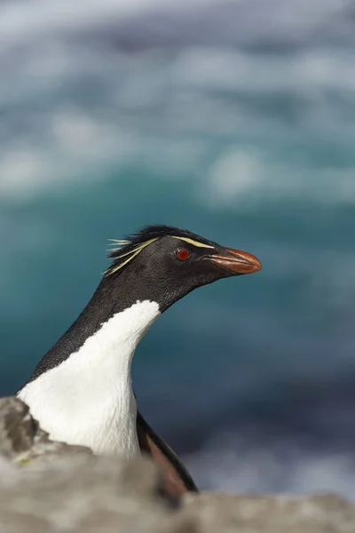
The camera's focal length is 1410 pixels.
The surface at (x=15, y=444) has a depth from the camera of 1069 mm.
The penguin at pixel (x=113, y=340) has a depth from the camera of 1154 mm.
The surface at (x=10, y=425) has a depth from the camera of 1098 mm.
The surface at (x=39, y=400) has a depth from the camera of 1140 mm.
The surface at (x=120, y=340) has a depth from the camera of 1154 mm.
